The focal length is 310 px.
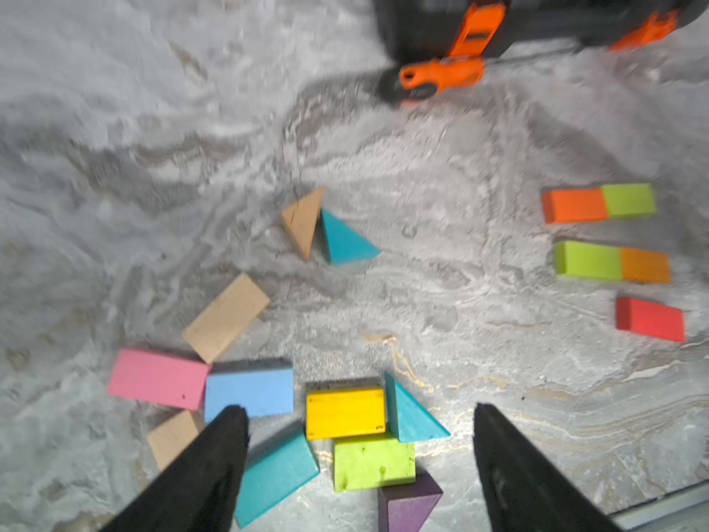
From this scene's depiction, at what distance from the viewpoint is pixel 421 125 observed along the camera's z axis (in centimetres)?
30.0

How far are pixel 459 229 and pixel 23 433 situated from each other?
35.7 centimetres

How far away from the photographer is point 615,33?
1.038ft

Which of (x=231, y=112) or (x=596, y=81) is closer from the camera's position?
(x=231, y=112)

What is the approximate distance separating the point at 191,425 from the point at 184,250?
0.120m

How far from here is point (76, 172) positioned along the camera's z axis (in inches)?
9.86

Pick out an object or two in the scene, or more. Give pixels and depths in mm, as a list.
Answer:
- teal triangle [409, 416]: 234 mm
- yellow block [344, 413]: 241 mm
- purple triangle [405, 510]: 226 mm

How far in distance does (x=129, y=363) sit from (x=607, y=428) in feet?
1.294

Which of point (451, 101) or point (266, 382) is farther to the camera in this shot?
point (451, 101)

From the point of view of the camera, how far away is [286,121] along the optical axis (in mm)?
281

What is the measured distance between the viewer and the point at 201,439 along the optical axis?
81 millimetres

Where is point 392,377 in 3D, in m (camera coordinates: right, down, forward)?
(0.029, 0.078, 0.243)

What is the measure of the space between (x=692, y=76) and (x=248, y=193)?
1.790 feet

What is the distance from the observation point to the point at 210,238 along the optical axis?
0.846ft

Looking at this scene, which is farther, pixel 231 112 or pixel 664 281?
pixel 664 281

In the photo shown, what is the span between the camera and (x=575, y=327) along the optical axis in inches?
11.58

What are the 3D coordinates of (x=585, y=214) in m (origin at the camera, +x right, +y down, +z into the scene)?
(0.226, -0.047, 0.298)

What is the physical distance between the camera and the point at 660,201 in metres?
0.328
